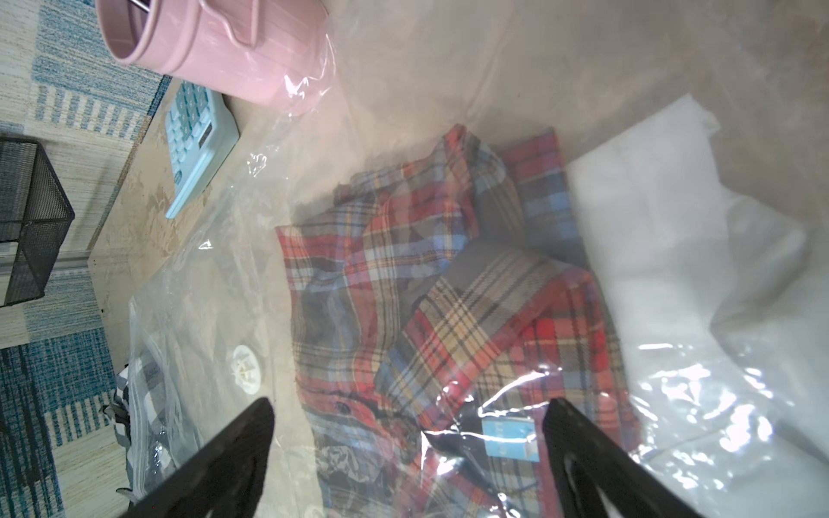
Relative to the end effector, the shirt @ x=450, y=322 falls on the right.
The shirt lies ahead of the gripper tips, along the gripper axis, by 6cm.
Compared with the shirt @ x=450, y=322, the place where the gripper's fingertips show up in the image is lower.
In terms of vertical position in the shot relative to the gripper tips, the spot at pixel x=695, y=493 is further down.
